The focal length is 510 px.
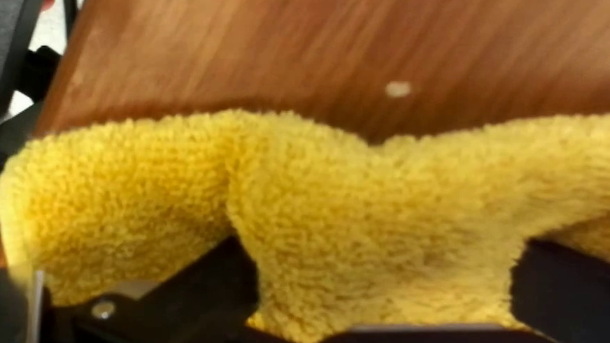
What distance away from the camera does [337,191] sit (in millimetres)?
115

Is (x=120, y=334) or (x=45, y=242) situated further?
(x=45, y=242)

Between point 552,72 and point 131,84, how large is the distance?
0.098m

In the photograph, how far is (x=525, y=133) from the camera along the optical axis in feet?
0.381

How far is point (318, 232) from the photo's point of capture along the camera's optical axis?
116 millimetres

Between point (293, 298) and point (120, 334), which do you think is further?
point (293, 298)

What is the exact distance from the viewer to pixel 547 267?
12.4 cm

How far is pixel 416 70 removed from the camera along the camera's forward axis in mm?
119

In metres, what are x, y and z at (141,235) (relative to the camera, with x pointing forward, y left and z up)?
(0.124, 0.040, -0.016)

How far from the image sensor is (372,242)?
0.118m

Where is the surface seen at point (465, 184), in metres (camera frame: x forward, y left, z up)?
(0.115, -0.035, -0.003)

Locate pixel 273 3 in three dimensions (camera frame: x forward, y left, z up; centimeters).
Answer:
(11.3, 0.7, 3.8)

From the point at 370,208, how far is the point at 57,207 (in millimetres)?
72

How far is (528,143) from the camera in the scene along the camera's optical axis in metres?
0.115

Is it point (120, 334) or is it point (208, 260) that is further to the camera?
point (208, 260)

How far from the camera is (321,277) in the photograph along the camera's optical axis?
0.398ft

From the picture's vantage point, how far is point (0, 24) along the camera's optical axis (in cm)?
16.4

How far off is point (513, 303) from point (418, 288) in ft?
0.086

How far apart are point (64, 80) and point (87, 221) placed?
35 mm

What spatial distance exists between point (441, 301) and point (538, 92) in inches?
2.20

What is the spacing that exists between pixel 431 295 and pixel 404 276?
11 millimetres
